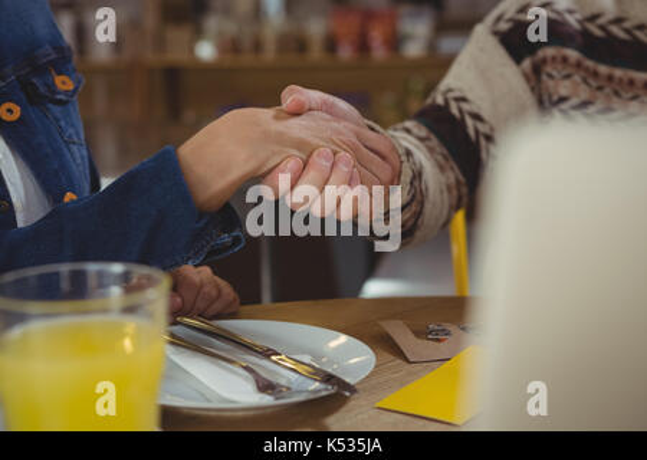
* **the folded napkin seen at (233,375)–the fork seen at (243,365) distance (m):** 0.017
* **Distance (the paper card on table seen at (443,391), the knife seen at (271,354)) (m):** 0.168
